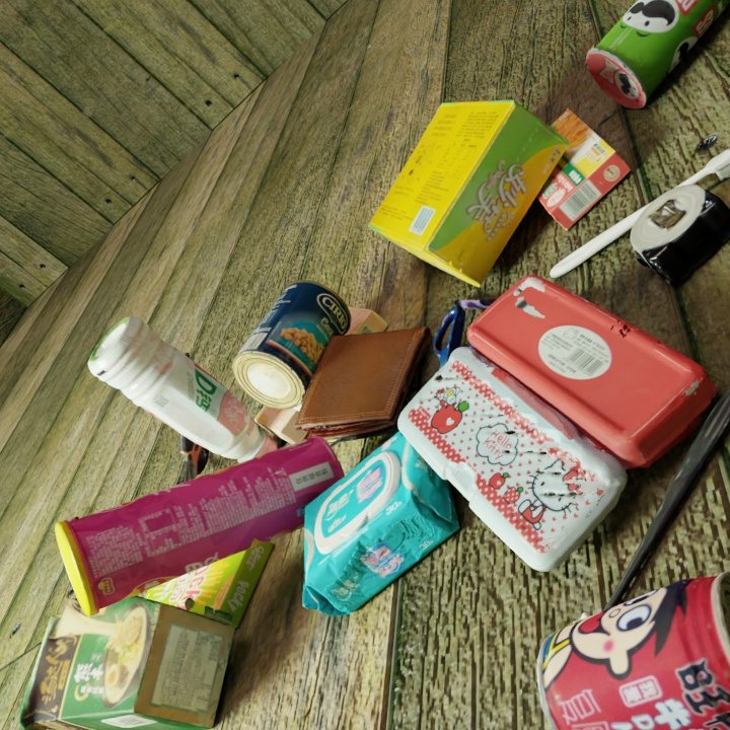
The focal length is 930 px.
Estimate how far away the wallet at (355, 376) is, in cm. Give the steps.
Endpoints: (297, 425), (429, 330)
True span ≈ 14.7 cm
Span in pixels = sqrt((429 - 297)^2 + (425 - 330)^2) = 163 px
Depth = focal length * true span / span in pixels = 930 * 14.7 / 163 = 83.9 cm
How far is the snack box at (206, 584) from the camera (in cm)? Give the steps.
Endpoints: (142, 597), (272, 542)
True span ≈ 12.8 cm
Span in pixels = sqrt((272 - 142)^2 + (597 - 542)^2) = 141 px
Depth = focal length * true span / span in pixels = 930 * 12.8 / 141 = 84.4 cm
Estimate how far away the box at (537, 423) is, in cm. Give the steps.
Endpoints: (695, 361), (512, 551)
True span ≈ 17.2 cm
Span in pixels = sqrt((695 - 512)^2 + (551 - 361)^2) = 264 px
Depth = focal length * true span / span in pixels = 930 * 17.2 / 264 = 60.6 cm
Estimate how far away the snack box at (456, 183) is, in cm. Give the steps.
Endpoints: (516, 103), (421, 260)
True span ≈ 18.0 cm
Span in pixels = sqrt((516 - 421)^2 + (260 - 103)^2) = 184 px
Depth = focal length * true span / span in pixels = 930 * 18.0 / 184 = 91.0 cm
